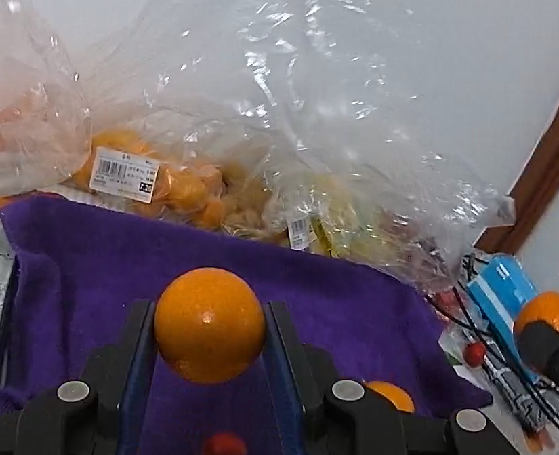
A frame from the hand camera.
(1) So how far away from us is the spot at pixel x=164, y=62 in this picture? Answer in a sentence.
Solution: Measured from the camera, the spot at pixel x=164, y=62 is 0.211 meters away.
(2) Distance of the spot at pixel x=175, y=103 from the lens? Answer in a sentence.
Solution: The spot at pixel x=175, y=103 sits 0.203 meters from the camera.
(3) Work out which of the spot at pixel x=212, y=315 and the spot at pixel x=70, y=251 is closer to the camera. Answer in a sentence.
Solution: Of the spot at pixel x=212, y=315 and the spot at pixel x=70, y=251, the lower depth value goes to the spot at pixel x=212, y=315.
(4) Compute the depth of the spot at pixel x=100, y=293 in camera coordinates. Answer in a sentence.
Solution: Measured from the camera, the spot at pixel x=100, y=293 is 0.246 meters away.
(5) Estimate how far the spot at pixel x=70, y=251 lies from the spot at pixel x=175, y=103 in the physical scene. Answer in a sentence.
Solution: The distance of the spot at pixel x=175, y=103 from the spot at pixel x=70, y=251 is about 0.124 meters.
(6) Depth of the spot at pixel x=419, y=397 minus depth of the spot at pixel x=116, y=441? Answer in a sentence.
Solution: The distance from the camera to the spot at pixel x=419, y=397 minus the distance to the spot at pixel x=116, y=441 comes out to 0.237 meters.
